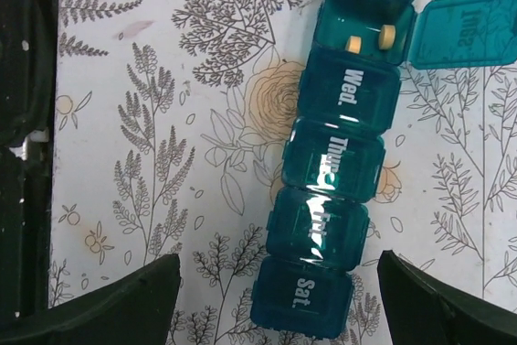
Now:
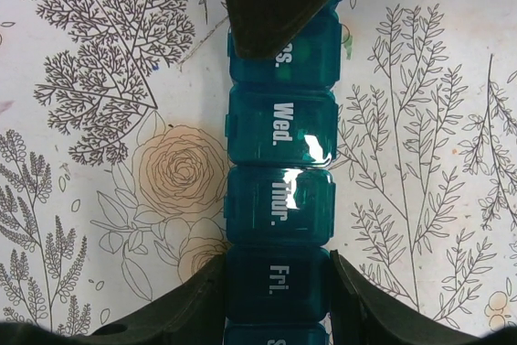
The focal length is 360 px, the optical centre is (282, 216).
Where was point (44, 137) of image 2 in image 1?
[174, 55]
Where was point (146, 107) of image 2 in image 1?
[265, 41]
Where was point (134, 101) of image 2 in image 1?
[256, 34]
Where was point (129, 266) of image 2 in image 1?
[227, 180]
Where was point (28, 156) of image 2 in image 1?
[158, 70]
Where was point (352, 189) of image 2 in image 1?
[436, 141]
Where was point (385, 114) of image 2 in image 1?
[476, 78]
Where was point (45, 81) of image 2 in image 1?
[183, 8]
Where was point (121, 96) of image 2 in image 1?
[246, 29]
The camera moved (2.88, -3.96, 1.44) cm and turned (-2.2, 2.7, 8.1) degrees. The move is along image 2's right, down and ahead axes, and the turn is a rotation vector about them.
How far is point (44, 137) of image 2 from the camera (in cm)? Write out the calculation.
Same point in image 1: (174, 55)
Lens distortion: small
Without the rotation = (174, 55) rotated by (2.2, -2.7, -8.1) degrees = (130, 54)
Parallax in x = 130 - 44 = 86 px
Pixels from centre = 130 - 282 = -152 px
Depth = (focal length × move right - pixels from centre × move ahead) / parallax = (360 × 2.88 - (-152) × 1.44) / 86 = (1036.8 - (-218.88)) / 86 = 1255.68 / 86 = 14.6 cm
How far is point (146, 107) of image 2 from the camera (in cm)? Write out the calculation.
Same point in image 1: (265, 41)
Lens distortion: small
Without the rotation = (265, 41) rotated by (2.2, -2.7, -8.1) degrees = (221, 28)
Parallax in y = 28 - 107 = -79 px
Pixels from centre = 28 - 216 = -188 px
Depth = (focal length × move down - pixels from centre × move ahead) / parallax = (360 × (-3.96) - (-188) × 1.44) / (-79) = (-1425.6 - (-270.72)) / (-79) = -1154.88 / (-79) = 14.6 cm
